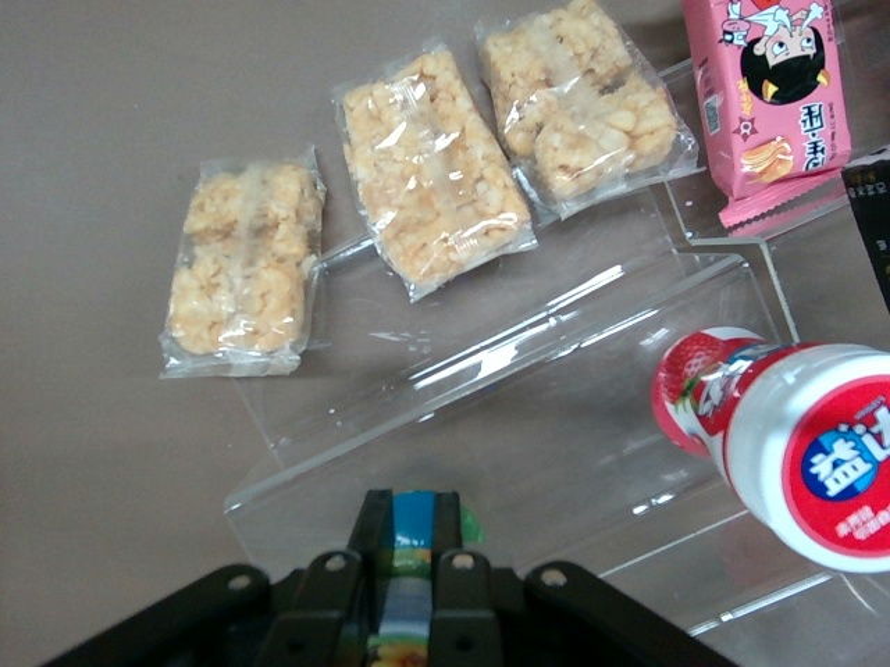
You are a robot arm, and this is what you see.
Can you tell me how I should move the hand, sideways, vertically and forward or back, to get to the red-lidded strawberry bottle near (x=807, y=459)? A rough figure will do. 95 millimetres right / 27 millimetres up / 25 millimetres back
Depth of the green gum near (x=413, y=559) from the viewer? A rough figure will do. 132 millimetres
